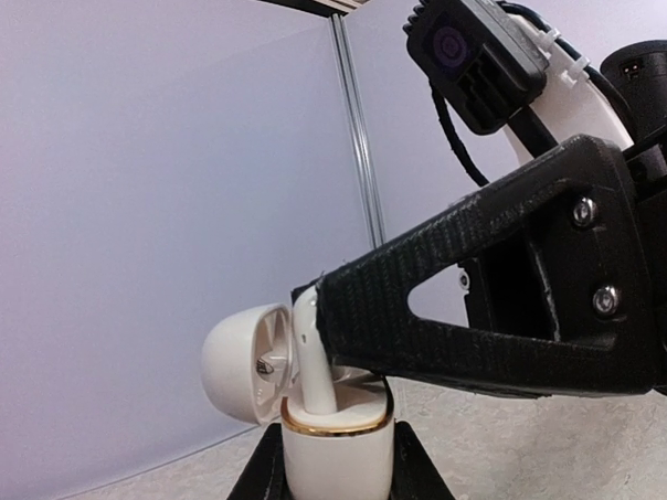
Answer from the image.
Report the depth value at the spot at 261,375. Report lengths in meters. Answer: 0.075
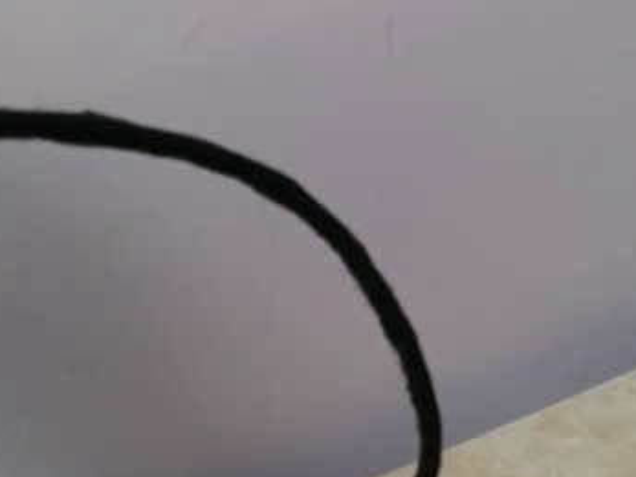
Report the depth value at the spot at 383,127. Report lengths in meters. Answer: 0.641
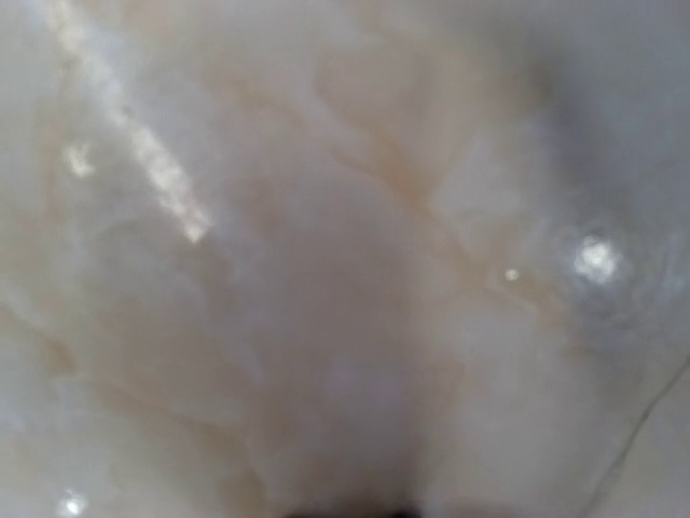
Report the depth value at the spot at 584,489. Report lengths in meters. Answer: 0.088
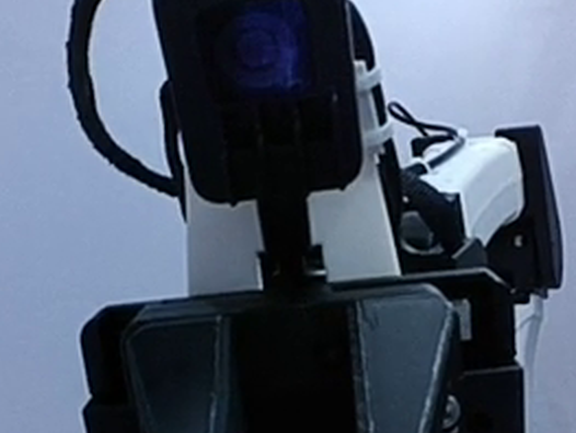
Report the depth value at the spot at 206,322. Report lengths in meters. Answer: 0.159
